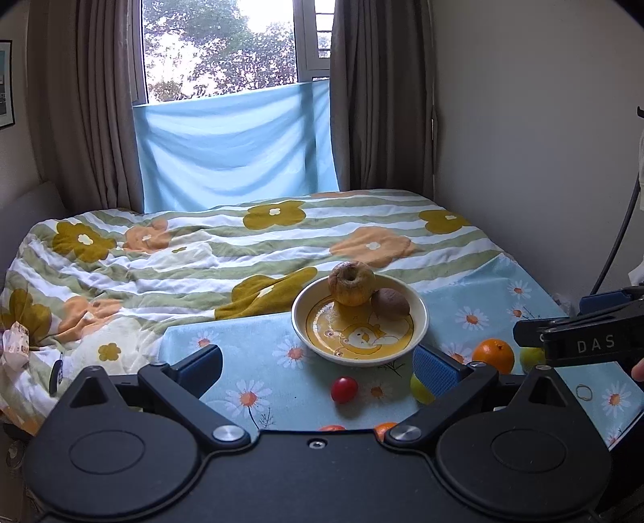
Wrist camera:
The gripper's maximum opening is 100 millimeters. Is the kiwi at pixel (x=390, y=304) narrow enough to go between the fingers? Answer yes or no.
Answer: yes
What should the robot do to move the kiwi at pixel (x=390, y=304) to where the bowl at pixel (x=316, y=291) is? Give the distances along the camera's left/right, up/down and forward/back. Answer in mm.
Answer: left by 107, up by 17, forward by 57
